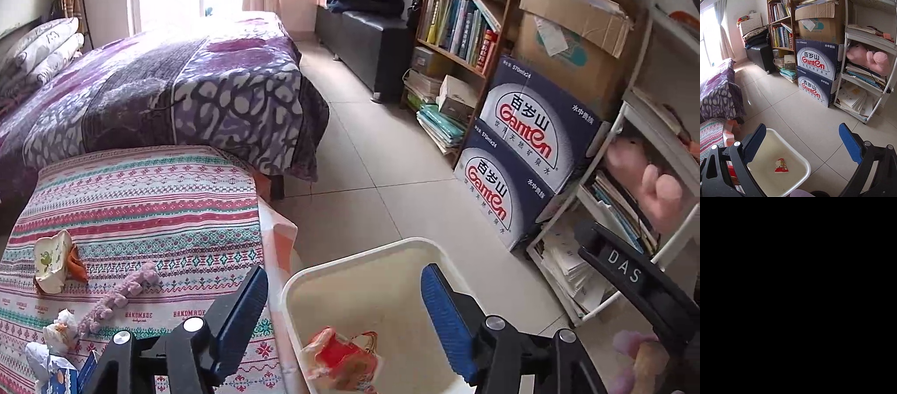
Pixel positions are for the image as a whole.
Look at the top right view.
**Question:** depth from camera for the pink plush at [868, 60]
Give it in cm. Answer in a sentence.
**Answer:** In camera coordinates, the pink plush at [868, 60] has a depth of 35cm.

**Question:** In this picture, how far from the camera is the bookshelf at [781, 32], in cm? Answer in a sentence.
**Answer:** The camera's distance to the bookshelf at [781, 32] comes out to 79cm.

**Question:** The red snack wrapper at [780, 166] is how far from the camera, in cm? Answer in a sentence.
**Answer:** Along the camera's viewing axis, the red snack wrapper at [780, 166] is 39cm out.

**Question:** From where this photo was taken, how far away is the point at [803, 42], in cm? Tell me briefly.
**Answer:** The point at [803, 42] appears at a camera distance of 57cm.

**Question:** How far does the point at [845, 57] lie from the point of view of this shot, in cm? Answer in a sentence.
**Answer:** As far as I can tell, the point at [845, 57] is 44cm from the camera.

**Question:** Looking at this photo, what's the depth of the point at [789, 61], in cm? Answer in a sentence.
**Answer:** Seen from the camera, the point at [789, 61] lies at a depth of 84cm.

